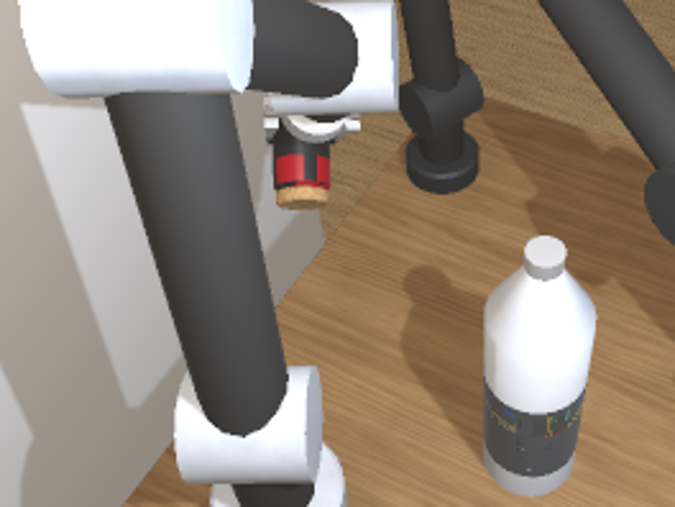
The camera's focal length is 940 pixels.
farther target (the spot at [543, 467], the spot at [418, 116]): the spot at [418, 116]
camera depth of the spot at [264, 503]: 33in
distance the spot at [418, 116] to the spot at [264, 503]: 18in
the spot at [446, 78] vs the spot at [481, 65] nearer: the spot at [446, 78]
